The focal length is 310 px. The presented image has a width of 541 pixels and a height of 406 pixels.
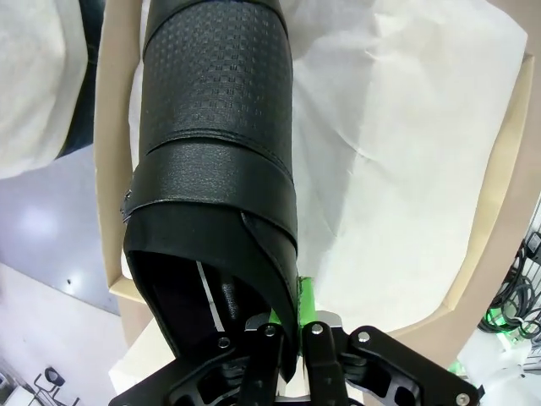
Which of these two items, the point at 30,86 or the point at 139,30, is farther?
the point at 30,86

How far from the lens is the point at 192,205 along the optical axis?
0.100 metres

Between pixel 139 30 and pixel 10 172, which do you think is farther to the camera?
pixel 10 172

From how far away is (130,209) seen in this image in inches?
4.30

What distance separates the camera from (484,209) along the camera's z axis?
29.8 cm

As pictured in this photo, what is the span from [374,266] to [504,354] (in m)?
0.498

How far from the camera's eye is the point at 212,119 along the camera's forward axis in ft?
0.364

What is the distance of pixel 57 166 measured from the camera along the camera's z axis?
147.0 centimetres

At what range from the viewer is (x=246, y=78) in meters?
0.118

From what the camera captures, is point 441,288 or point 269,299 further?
point 441,288

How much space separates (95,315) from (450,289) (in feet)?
7.448

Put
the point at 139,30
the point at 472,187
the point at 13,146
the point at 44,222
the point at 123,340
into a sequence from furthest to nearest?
1. the point at 123,340
2. the point at 44,222
3. the point at 13,146
4. the point at 472,187
5. the point at 139,30

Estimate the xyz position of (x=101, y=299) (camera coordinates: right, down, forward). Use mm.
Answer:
(-1165, 613, 1854)

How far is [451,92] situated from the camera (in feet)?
0.662

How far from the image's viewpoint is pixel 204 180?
10.3 centimetres

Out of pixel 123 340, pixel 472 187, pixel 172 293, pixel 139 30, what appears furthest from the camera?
pixel 123 340

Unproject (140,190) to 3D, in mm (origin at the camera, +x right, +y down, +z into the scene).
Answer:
(-48, -8, 108)

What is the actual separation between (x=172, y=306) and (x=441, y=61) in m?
0.239

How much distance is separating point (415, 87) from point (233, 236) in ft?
0.582

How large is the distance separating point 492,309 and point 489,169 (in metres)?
0.371

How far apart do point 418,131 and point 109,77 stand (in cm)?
26.0

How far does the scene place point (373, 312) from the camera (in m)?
0.282

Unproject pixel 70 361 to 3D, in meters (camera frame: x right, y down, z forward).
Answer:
(-1.942, 1.473, 2.288)
